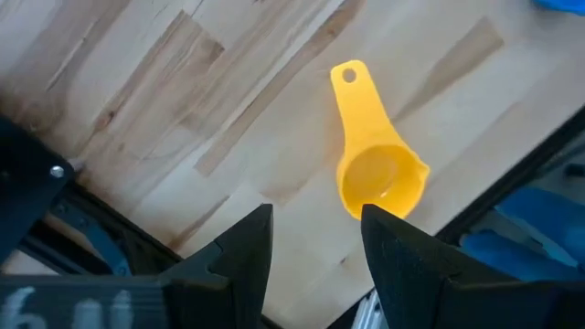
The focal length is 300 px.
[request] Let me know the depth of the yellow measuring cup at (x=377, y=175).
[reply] 27.6 centimetres, roughly.
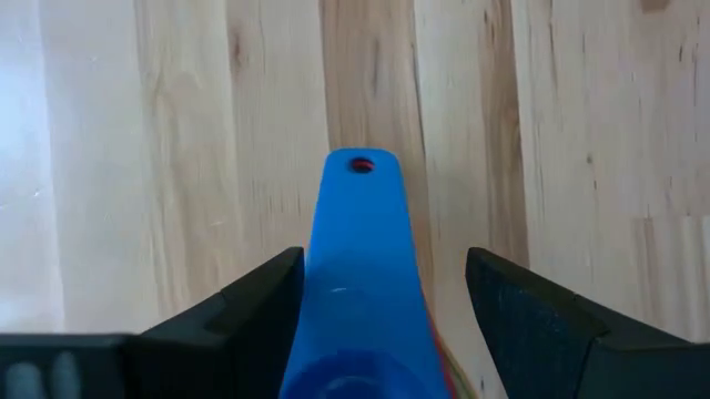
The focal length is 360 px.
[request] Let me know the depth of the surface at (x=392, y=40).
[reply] 16.6 centimetres, roughly.
